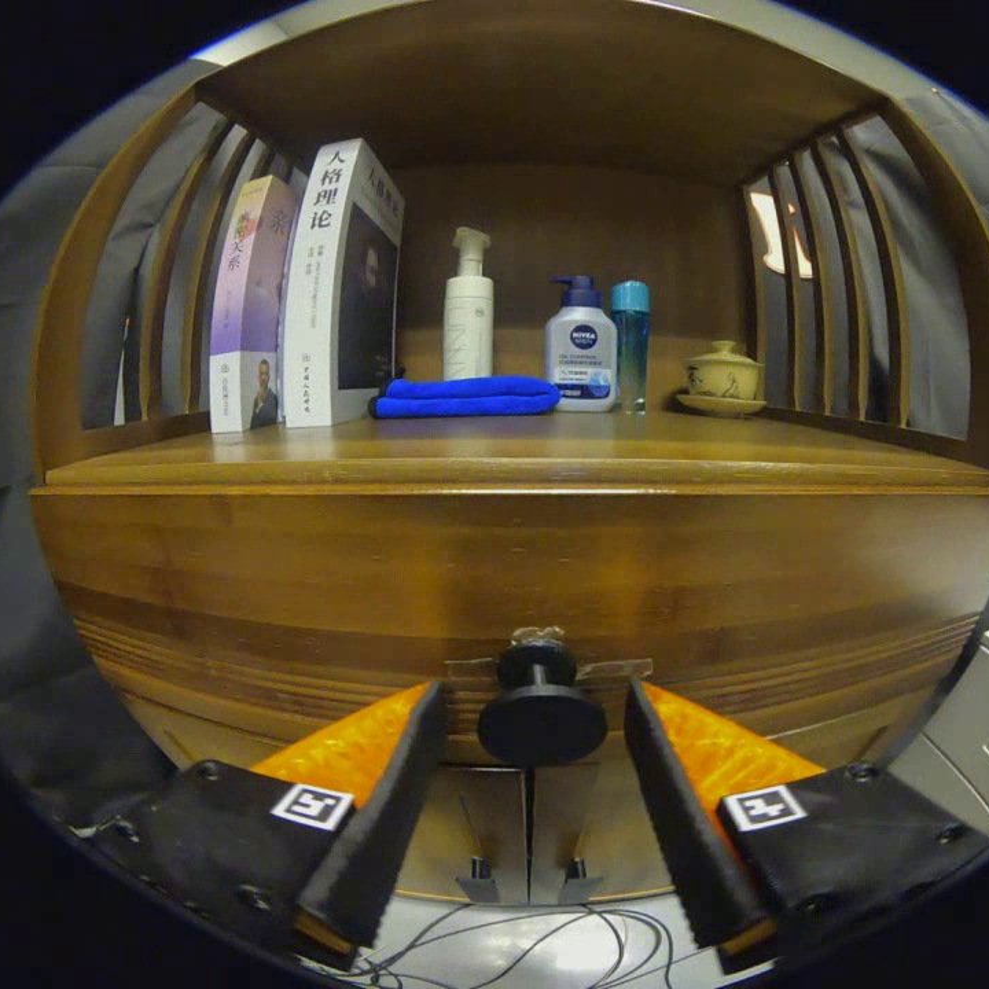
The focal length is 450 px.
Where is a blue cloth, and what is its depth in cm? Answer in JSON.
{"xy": [477, 386], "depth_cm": 30.8}
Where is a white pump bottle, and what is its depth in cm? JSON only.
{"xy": [471, 286], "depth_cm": 33.2}
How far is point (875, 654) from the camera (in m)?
0.164
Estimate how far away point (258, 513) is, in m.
0.130
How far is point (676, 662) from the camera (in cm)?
15.2
